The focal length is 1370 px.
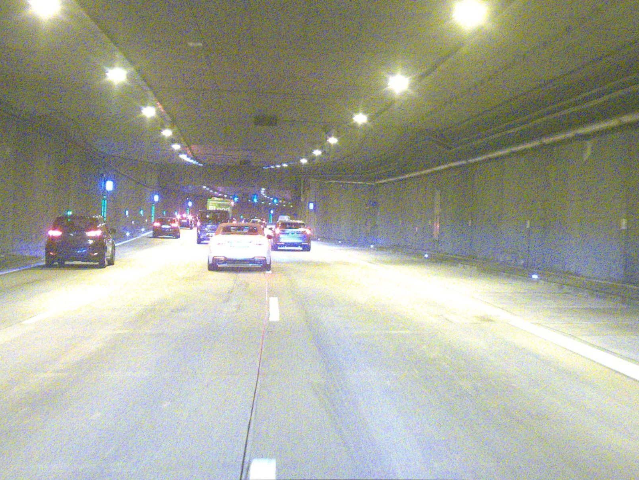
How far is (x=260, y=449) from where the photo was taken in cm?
895

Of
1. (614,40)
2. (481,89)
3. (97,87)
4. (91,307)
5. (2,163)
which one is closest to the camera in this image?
(91,307)

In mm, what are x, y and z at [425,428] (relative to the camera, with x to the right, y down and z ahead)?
(770, 1361, 9966)

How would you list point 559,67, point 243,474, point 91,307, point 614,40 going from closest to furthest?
point 243,474, point 91,307, point 614,40, point 559,67

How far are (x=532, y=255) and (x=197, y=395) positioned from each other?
2910cm

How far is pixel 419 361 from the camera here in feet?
47.5

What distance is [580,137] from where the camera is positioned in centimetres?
3454

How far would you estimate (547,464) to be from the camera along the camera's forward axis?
8373 millimetres

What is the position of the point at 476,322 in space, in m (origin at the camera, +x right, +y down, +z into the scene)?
(2.28, 1.18, 19.83)

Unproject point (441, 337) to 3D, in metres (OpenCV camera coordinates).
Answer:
(1.56, 1.22, 17.40)

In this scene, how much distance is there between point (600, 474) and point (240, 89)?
31017 millimetres

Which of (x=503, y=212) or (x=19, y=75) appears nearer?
(x=19, y=75)

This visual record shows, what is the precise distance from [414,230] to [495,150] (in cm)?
2330

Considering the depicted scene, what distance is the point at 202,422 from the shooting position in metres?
10.1

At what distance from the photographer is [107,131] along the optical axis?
65.2 metres

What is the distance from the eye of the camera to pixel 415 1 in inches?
849

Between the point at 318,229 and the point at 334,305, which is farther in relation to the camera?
the point at 318,229

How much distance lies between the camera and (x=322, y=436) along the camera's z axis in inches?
372

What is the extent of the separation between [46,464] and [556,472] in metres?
3.13

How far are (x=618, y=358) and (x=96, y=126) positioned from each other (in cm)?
5093

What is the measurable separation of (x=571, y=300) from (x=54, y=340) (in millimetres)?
11179

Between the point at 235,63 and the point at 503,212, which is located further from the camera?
the point at 503,212

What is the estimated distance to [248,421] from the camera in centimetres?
1024
